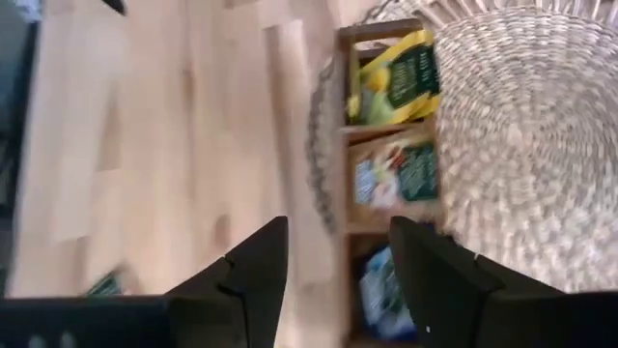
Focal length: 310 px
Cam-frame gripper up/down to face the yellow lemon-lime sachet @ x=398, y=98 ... up
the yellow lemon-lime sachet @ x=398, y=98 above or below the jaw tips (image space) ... above
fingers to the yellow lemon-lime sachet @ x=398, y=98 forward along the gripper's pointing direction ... 0.150 m
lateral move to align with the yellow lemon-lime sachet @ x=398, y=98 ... 0.053 m to the right
